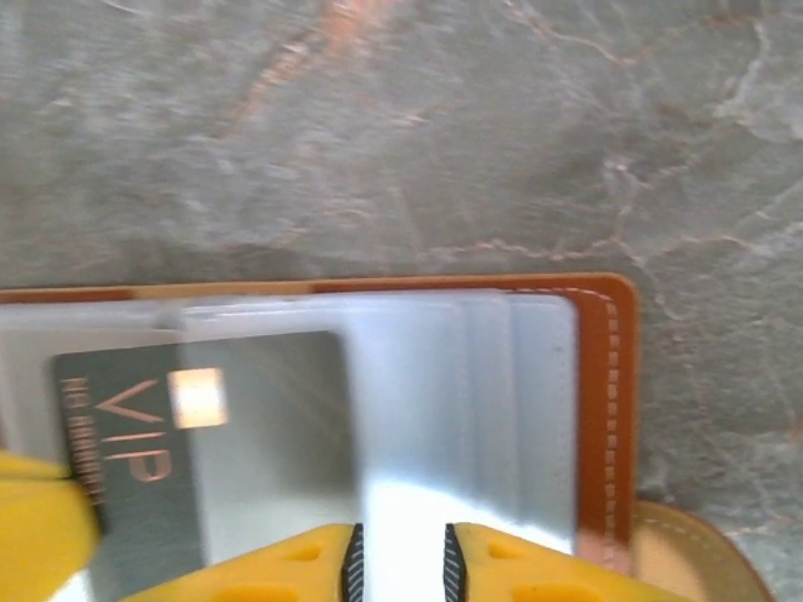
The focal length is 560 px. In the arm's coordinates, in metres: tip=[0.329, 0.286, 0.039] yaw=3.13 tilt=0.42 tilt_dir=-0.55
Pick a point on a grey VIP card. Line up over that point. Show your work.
Grey VIP card: pixel (211, 442)
Spot straight below the gripper: (428, 510)
Offset right in the picture ≈ -0.042 m
Offset up in the picture ≈ 0.011 m
Picture right, in the arm's axes = (cos(yaw), sin(yaw)) = (cos(3.13), sin(3.13)) = (-1.000, 0.012)
Picture up, in the arm's axes = (-sin(yaw), cos(yaw)) = (-0.012, -1.000)
Move = offset right * picture right + offset up * picture up = -0.042 * (-1.000, 0.012) + 0.011 * (-0.012, -1.000) = (0.042, -0.012) m
New position = tip + move = (0.329, 0.286) + (0.042, -0.012) = (0.371, 0.274) m
Length of the move = sqrt(0.042^2 + (-0.012)^2) = 0.044 m
Already lined up (within 0.02 m)? 0.044 >= 0.02, so no
